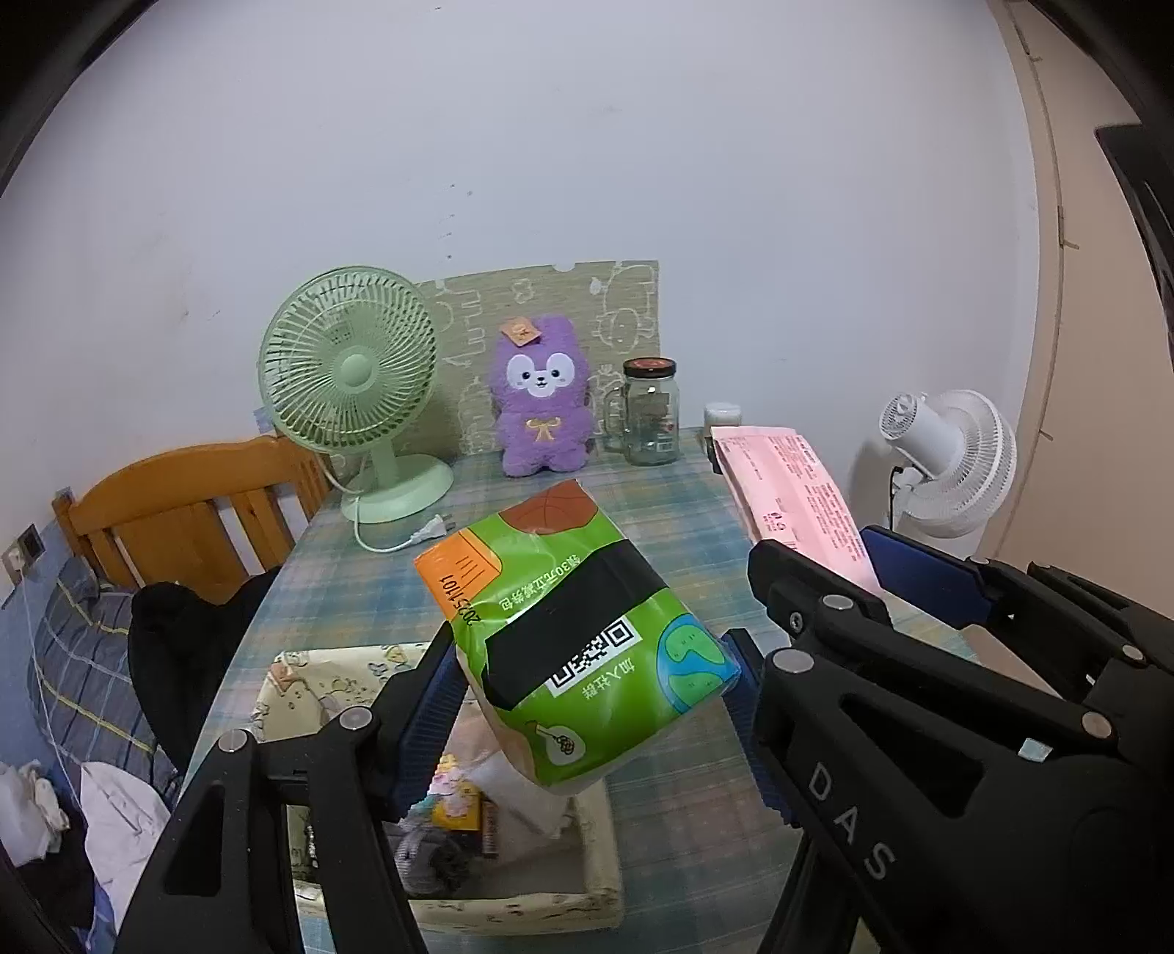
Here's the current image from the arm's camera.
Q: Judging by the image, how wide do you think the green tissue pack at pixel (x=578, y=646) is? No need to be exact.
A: It's about 5 cm across.
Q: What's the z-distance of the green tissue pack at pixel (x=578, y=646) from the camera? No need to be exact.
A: Looks like 10 cm.
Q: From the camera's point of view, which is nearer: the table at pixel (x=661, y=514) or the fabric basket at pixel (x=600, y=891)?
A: The fabric basket.
